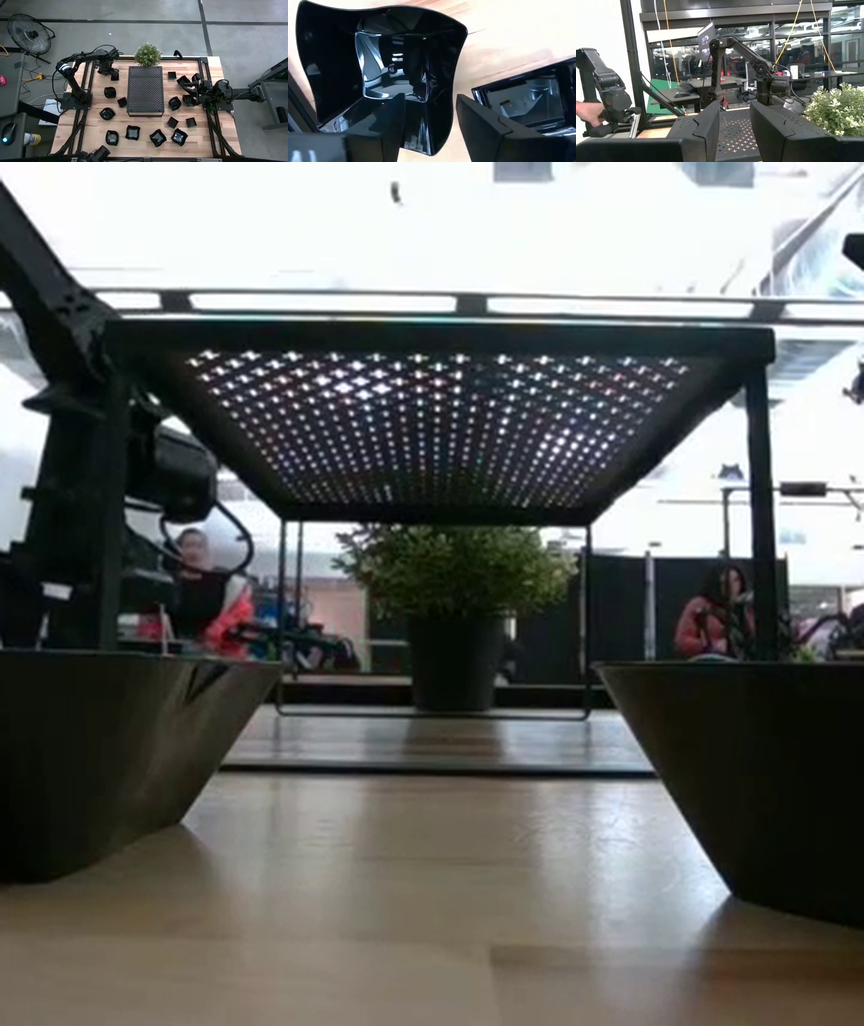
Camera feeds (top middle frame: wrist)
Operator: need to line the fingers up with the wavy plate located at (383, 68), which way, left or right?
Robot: Left.
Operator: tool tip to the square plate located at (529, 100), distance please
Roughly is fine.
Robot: 0.07 meters.
